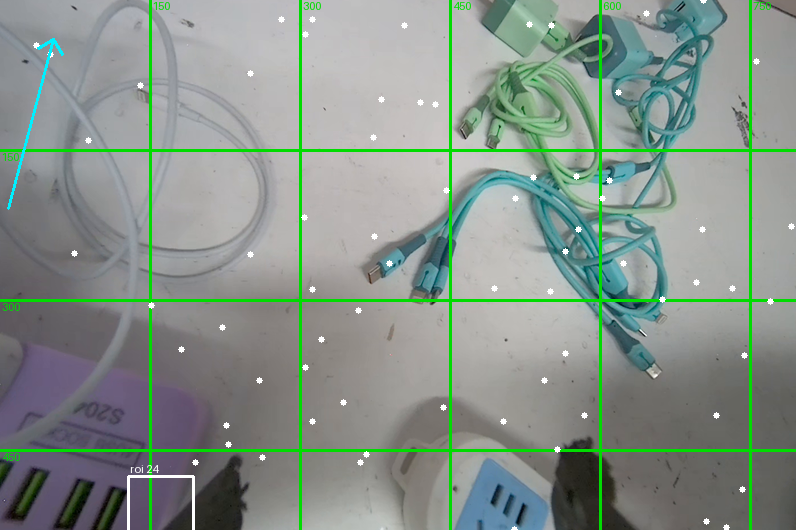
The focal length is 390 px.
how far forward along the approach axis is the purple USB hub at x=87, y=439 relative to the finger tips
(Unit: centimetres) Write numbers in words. Two centimetres
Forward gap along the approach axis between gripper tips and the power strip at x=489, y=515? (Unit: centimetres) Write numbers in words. Three centimetres
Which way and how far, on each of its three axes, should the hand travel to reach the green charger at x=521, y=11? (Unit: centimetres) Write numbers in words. Right ten centimetres; up twelve centimetres; forward twenty-six centimetres
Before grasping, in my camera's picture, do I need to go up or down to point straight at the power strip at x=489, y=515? Down
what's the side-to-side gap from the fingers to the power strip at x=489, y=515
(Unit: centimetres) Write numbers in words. Right four centimetres
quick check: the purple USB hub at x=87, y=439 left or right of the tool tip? Left
